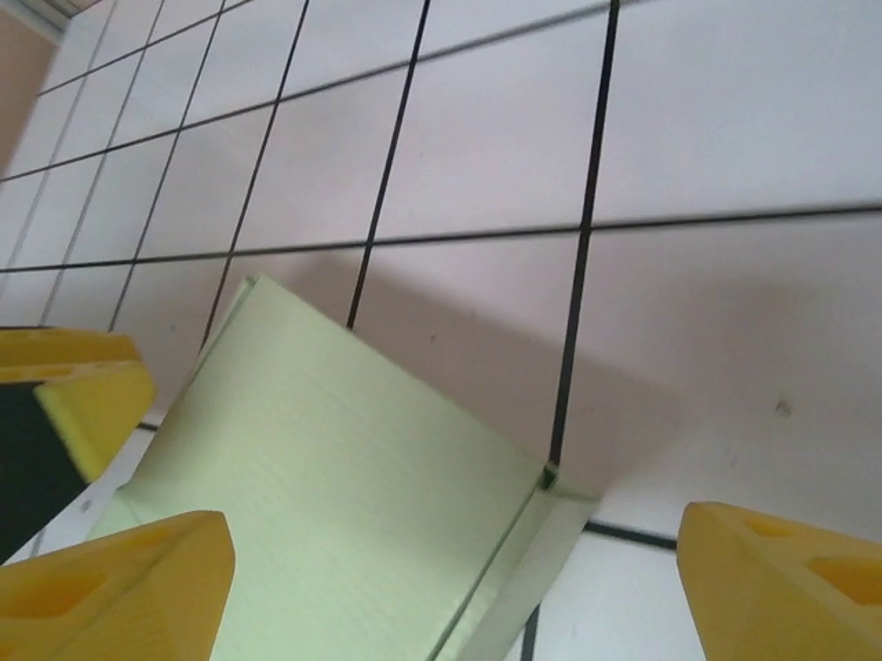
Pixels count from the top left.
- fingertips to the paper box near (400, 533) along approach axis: 40 millimetres
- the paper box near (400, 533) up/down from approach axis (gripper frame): down by 41 millimetres
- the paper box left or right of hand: left
